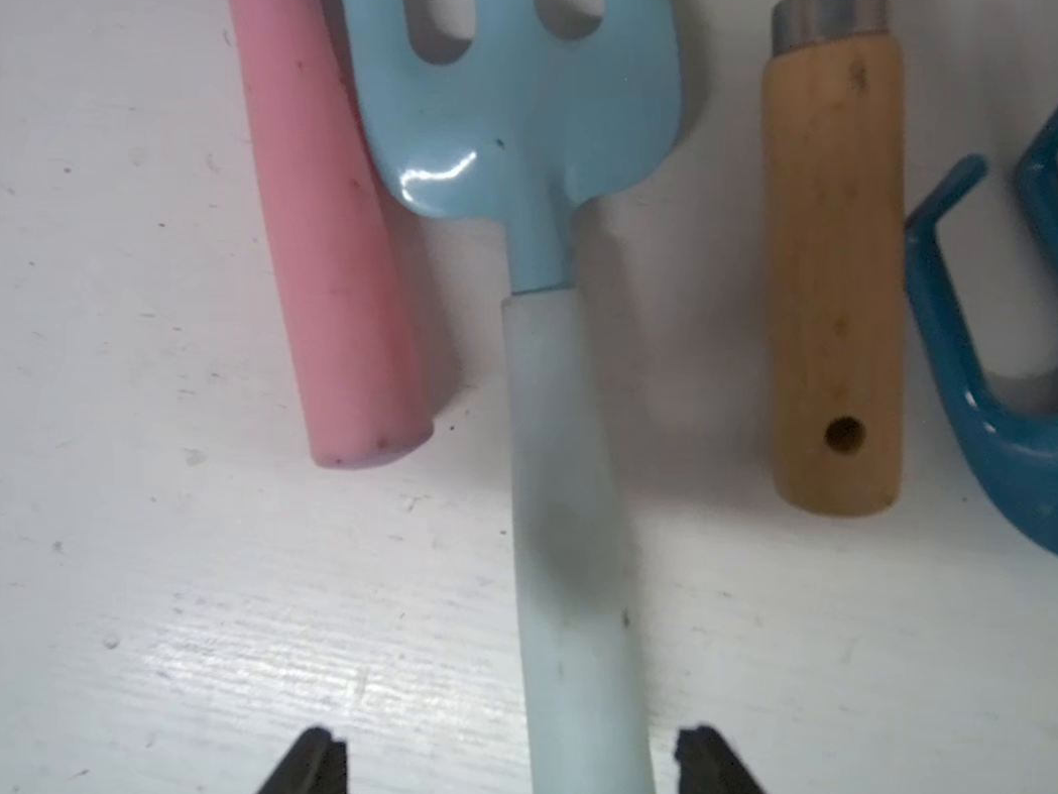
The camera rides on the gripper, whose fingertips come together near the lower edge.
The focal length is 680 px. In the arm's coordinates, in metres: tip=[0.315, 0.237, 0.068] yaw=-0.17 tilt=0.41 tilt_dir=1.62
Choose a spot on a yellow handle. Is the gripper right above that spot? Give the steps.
Yellow handle: pixel (832, 88)
Where the gripper would land: (518, 635)
Error right in the image ≈ 0.053 m
Error up in the image ≈ 0.095 m
Image right, in the arm's axes = (cos(yaw), sin(yaw)) = (cos(-0.17), sin(-0.17)) = (0.986, -0.169)
Image up, in the arm's axes = (-sin(yaw), cos(yaw)) = (0.169, 0.986)
Move = error right × image right + error up × image up = 0.053 × (0.986, -0.169) + 0.095 × (0.169, 0.986) = (0.068, 0.085) m
Target = tip + move = (0.315, 0.237) + (0.068, 0.085) = (0.383, 0.322) m
Length of the move = √(0.068² + 0.085²) = 0.109 m
Lined up (within 0.02 m)? 0.109 ≥ 0.02, so no
